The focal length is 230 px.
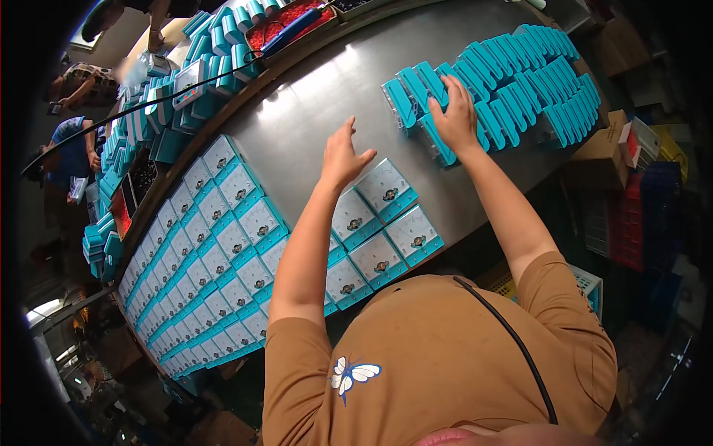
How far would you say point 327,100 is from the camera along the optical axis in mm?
519

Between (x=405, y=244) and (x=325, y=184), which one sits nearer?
(x=325, y=184)

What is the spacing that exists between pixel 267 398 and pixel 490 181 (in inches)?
16.92

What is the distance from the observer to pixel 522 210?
0.948ft

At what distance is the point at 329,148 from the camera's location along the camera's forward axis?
390 mm

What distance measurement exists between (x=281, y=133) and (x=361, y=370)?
56.8cm

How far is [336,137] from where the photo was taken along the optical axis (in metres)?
0.385

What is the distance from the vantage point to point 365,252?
1.742 ft

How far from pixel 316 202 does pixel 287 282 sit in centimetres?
13.1

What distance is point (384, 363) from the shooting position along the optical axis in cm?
21.1

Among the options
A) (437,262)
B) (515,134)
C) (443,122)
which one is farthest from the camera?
(437,262)

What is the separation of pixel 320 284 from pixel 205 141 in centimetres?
55.9

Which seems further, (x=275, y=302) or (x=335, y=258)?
(x=335, y=258)

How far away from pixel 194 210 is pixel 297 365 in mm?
593

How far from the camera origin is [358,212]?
518 mm

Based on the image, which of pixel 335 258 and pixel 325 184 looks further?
pixel 335 258

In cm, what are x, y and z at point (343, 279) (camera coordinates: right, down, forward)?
(-5.3, 12.0, 54.2)

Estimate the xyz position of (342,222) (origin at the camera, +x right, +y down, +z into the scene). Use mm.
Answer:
(-53, -16, 525)

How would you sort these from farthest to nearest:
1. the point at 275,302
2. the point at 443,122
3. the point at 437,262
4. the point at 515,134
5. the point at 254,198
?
the point at 437,262 > the point at 254,198 > the point at 515,134 > the point at 443,122 > the point at 275,302

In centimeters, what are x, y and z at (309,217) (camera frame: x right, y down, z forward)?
(-8.7, -1.9, 34.5)

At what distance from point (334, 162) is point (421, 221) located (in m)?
0.247

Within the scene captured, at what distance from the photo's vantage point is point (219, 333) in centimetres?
60.5

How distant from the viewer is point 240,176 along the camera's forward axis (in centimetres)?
51.9
